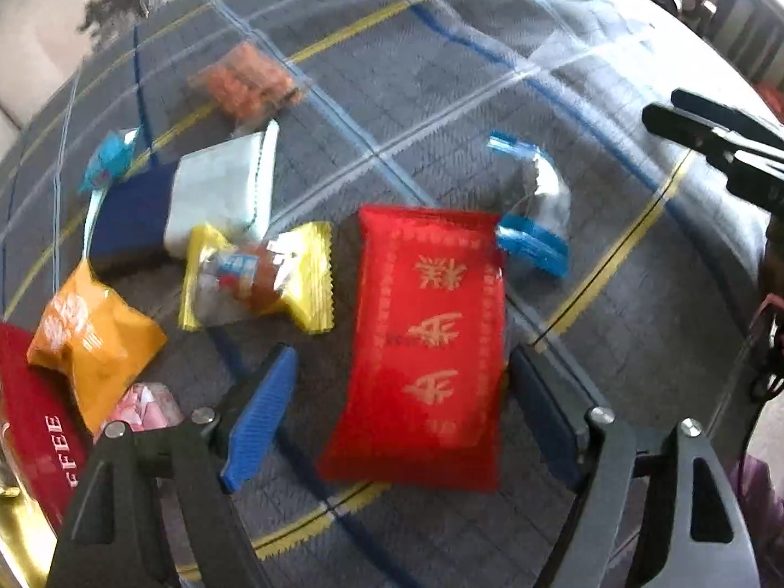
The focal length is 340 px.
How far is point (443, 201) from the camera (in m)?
0.144
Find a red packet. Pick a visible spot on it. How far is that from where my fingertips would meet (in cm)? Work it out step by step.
Where the fingertips would meet: pixel (401, 341), depth: about 13.1 cm
Red packet: pixel (418, 418), depth: about 9.8 cm
Forward = object depth - fingertip depth = 9.8 - 13.1 = -3.3 cm
Right of the fingertips: about 0.5 cm
Down from the fingertips: about 1.8 cm
Distance = sqrt(forward^2 + right^2 + down^2) = sqrt((-3.3)^2 + 0.5^2 + 1.8^2) = 3.8 cm
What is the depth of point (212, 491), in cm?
4.6
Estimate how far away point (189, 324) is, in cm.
10.6
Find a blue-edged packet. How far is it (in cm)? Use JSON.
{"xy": [534, 229], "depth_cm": 11.8}
